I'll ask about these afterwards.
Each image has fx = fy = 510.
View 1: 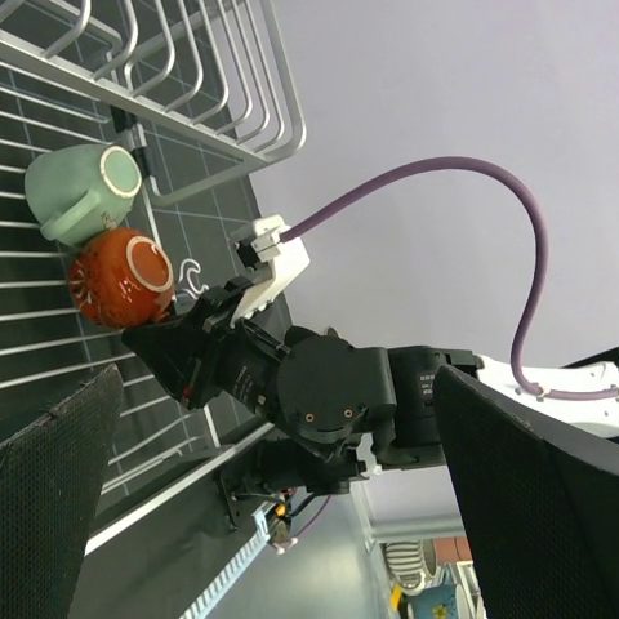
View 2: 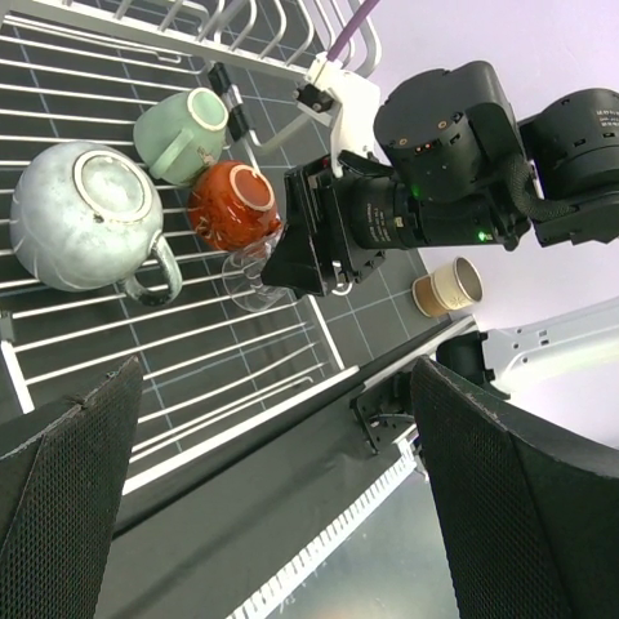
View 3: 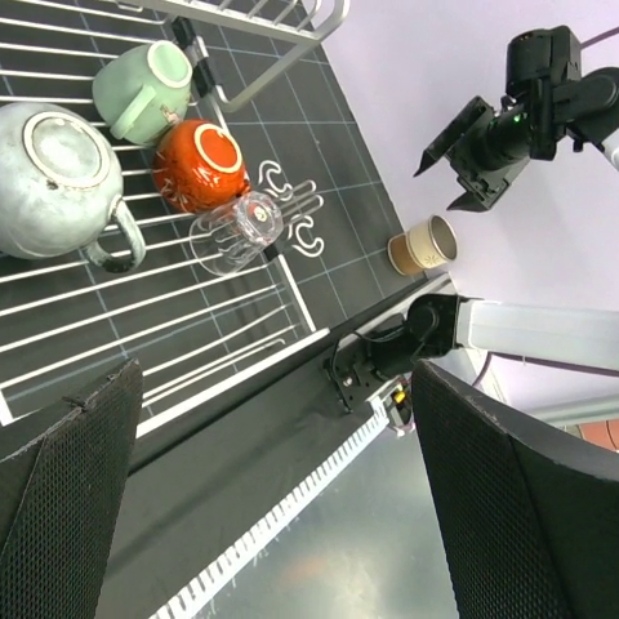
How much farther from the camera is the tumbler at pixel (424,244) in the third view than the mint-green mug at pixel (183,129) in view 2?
30.4 cm

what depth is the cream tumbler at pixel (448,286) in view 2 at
about 75.2 cm

